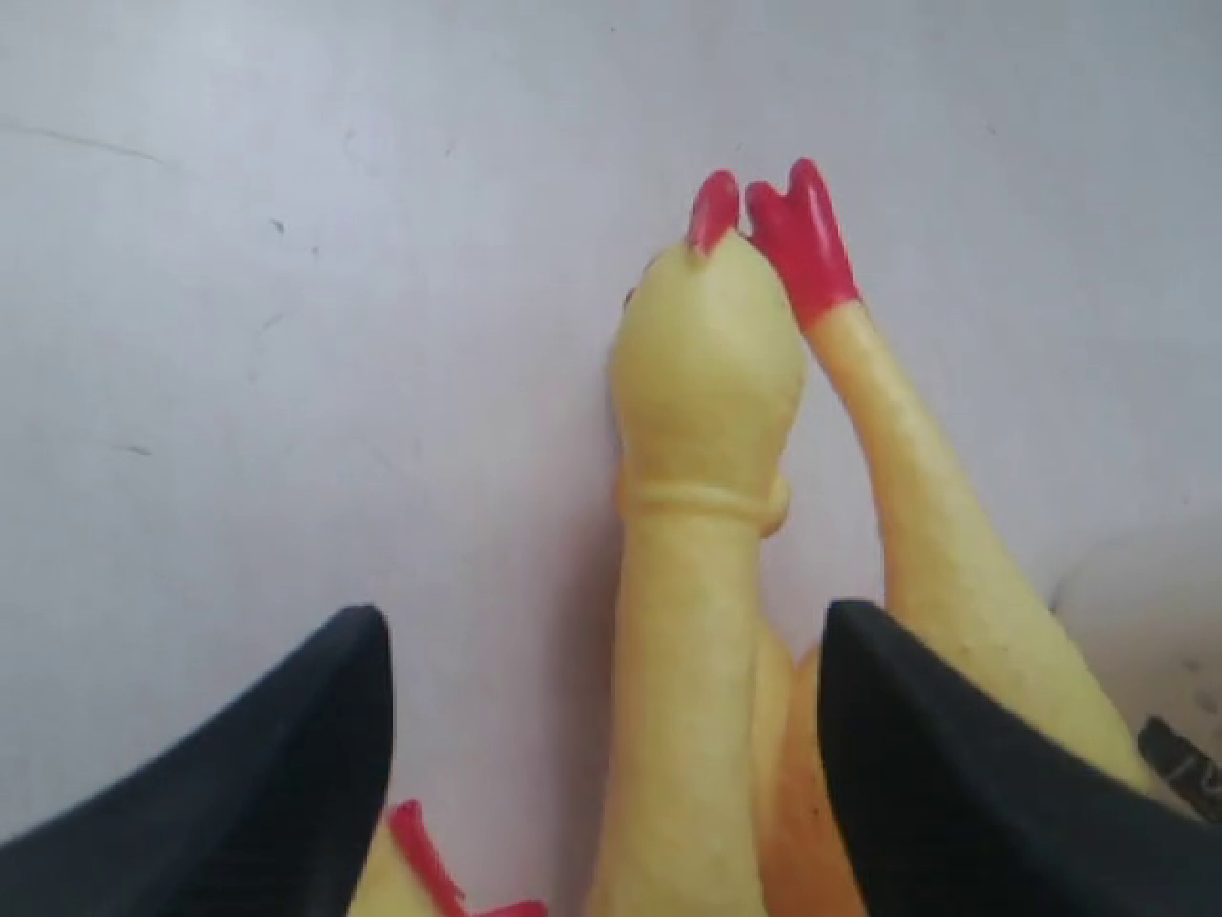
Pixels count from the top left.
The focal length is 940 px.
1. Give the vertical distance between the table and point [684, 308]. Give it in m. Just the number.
0.079
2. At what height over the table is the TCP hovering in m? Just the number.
0.098
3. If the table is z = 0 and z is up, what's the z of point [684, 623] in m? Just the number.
0.068
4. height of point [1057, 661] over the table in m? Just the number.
0.084
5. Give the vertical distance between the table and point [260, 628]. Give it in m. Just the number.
0.000
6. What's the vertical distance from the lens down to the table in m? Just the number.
0.212
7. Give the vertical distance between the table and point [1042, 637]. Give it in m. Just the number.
0.083
